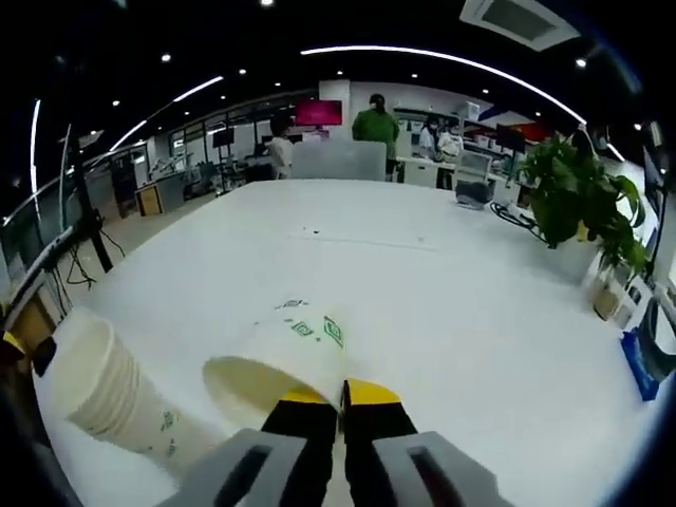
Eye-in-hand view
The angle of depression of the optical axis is 29°.
